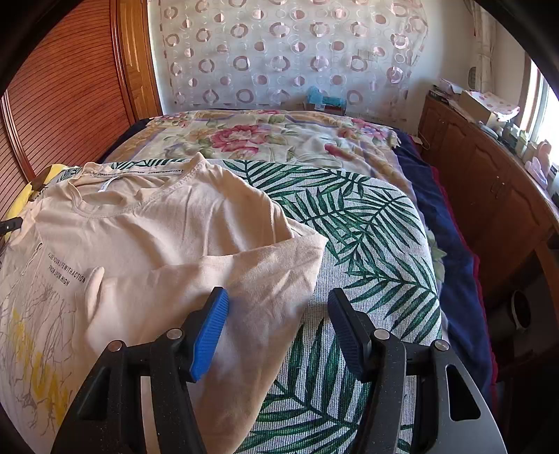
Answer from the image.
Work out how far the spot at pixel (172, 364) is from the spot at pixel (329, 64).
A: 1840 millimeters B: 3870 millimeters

A

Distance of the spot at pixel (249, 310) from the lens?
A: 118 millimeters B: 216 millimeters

A

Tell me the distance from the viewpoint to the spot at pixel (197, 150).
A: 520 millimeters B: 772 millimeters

B

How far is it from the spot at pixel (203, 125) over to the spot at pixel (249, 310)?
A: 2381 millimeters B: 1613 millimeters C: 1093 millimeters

C

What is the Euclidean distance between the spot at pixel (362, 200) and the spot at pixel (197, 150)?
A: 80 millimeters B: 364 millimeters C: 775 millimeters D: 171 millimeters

C

